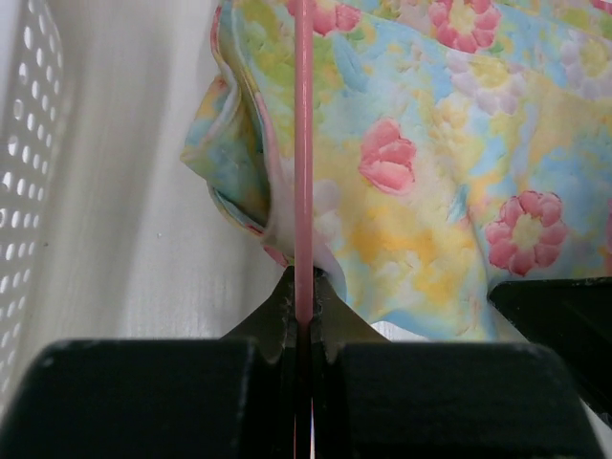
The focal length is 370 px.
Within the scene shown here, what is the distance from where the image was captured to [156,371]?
32 millimetres

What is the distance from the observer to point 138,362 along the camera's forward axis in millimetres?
33

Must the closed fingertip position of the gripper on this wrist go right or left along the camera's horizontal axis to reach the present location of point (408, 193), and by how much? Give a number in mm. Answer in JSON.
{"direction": "right", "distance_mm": 45}

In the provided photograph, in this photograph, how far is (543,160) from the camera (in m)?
0.194

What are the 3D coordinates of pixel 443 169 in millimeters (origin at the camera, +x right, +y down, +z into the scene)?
(62, -26, 172)

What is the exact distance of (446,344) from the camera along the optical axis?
0.034 meters

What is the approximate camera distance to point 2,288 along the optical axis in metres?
0.163

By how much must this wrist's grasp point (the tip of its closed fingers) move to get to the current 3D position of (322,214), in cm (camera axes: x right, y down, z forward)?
(0.7, -2.3, 0.1)

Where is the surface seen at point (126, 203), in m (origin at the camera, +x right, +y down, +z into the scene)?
(-0.087, -0.011, 0.177)

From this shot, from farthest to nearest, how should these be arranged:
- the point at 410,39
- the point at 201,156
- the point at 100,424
the point at 410,39 → the point at 201,156 → the point at 100,424

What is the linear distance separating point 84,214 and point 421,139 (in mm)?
161

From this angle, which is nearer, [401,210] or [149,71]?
[401,210]

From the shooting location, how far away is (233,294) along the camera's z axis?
17.7cm

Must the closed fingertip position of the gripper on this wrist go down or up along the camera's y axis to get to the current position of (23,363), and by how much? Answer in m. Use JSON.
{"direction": "down", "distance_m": 0.042}

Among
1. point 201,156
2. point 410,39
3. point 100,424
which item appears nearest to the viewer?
point 100,424

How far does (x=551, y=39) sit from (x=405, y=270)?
6.45 inches

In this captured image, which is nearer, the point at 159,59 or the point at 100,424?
the point at 100,424

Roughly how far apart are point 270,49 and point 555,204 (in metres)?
0.162

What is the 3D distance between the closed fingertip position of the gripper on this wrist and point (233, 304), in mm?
47

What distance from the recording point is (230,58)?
0.485 ft

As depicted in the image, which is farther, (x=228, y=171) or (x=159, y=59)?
(x=159, y=59)

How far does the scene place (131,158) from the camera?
18.1 centimetres

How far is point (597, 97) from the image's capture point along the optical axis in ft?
0.683

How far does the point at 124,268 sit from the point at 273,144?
0.306 ft

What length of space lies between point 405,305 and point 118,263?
13.2cm

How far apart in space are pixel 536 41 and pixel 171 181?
0.210 m

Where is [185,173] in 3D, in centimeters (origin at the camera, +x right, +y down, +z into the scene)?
(-6.1, -2.6, 18.3)
